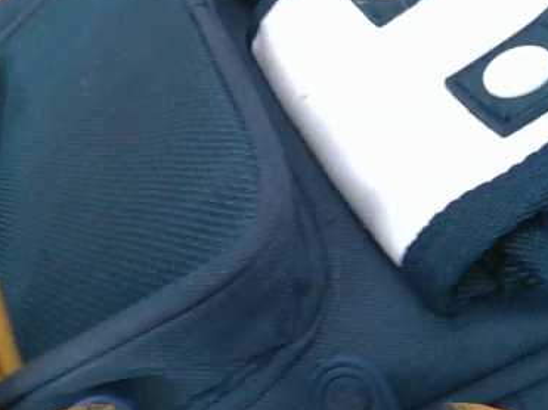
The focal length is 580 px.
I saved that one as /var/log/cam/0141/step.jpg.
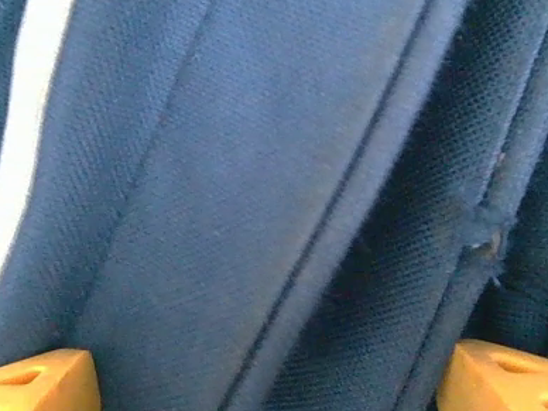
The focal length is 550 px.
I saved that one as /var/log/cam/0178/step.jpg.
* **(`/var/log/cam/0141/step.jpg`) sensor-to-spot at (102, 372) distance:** 10.1 centimetres
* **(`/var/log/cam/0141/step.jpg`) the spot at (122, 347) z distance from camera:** 10.0 centimetres
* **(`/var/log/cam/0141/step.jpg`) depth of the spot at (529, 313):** 11.1 centimetres
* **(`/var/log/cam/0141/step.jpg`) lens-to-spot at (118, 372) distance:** 10.2 centimetres
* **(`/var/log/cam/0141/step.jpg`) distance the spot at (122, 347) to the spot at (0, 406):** 2.5 centimetres
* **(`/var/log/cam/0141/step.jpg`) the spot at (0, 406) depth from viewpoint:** 10.2 centimetres
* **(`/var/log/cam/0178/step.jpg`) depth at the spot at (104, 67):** 8.0 centimetres
